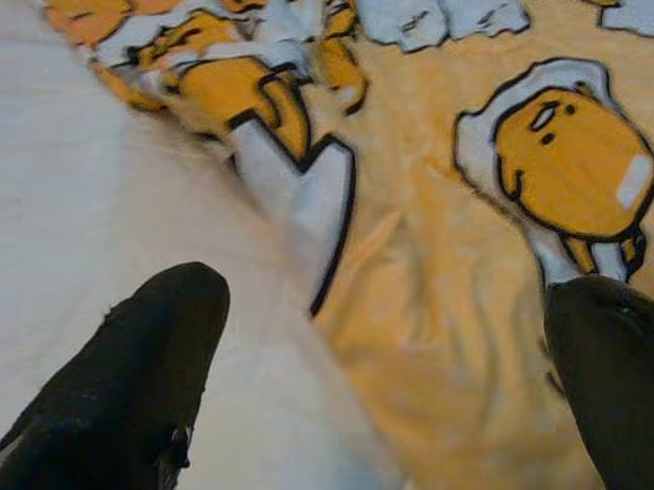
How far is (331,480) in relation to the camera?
252mm

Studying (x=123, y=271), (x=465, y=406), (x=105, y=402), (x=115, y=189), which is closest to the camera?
(x=105, y=402)

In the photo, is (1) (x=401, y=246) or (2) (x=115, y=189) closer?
(1) (x=401, y=246)

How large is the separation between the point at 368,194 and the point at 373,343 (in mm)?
74

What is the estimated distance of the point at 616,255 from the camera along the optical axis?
28.7 centimetres

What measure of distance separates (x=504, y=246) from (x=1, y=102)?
0.461m

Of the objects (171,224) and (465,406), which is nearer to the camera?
(465,406)

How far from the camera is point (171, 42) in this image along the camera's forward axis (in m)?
0.484

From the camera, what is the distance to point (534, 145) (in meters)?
0.343

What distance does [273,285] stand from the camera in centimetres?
31.1

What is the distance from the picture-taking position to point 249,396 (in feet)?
0.884

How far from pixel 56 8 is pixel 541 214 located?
0.565m

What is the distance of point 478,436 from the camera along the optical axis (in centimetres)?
24.0

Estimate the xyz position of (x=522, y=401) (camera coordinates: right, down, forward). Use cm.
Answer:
(9.8, 7.9, 24.9)

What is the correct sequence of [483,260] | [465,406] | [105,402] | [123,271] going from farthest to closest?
1. [123,271]
2. [483,260]
3. [465,406]
4. [105,402]

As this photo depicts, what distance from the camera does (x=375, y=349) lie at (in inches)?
9.51

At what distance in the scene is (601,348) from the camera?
80mm

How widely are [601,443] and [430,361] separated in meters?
0.159

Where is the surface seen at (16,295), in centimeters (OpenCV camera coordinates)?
(-19.5, 3.2, 32.3)

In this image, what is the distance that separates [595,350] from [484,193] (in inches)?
9.72

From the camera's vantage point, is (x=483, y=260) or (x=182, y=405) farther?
(x=483, y=260)

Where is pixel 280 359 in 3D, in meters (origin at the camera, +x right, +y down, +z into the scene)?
(-0.025, 0.064, 0.280)
